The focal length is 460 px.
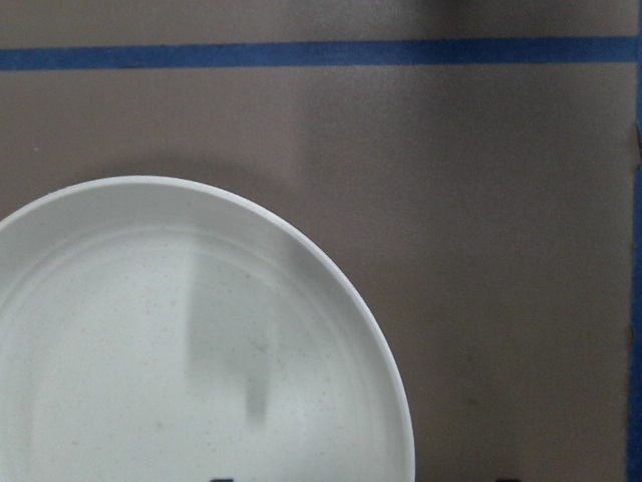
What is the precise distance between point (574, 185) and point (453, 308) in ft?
0.227

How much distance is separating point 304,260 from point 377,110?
0.071 m

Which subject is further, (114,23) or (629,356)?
(114,23)

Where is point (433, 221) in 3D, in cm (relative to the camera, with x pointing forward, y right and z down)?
(19.3, 4.7, -0.7)

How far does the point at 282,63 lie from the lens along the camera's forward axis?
201 millimetres

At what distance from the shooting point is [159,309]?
0.203 meters

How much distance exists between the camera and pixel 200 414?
20.0cm

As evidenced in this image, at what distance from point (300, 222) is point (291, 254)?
0.021m

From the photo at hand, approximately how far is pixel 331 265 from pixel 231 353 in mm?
61

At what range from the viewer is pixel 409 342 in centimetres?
19.3

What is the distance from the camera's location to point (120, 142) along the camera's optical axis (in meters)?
0.210

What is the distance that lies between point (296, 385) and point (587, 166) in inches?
5.84

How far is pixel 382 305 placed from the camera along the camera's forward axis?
195 mm

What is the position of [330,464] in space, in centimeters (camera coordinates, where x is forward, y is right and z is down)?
(18.7, 0.4, 9.1)

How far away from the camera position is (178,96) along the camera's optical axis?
0.678ft

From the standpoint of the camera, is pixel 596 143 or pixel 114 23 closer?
pixel 596 143

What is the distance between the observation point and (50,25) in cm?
21.5

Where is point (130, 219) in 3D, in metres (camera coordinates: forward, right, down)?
(0.193, -0.079, -0.008)

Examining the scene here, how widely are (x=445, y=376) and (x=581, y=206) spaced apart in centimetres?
8.8

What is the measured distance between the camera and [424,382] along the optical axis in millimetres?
192
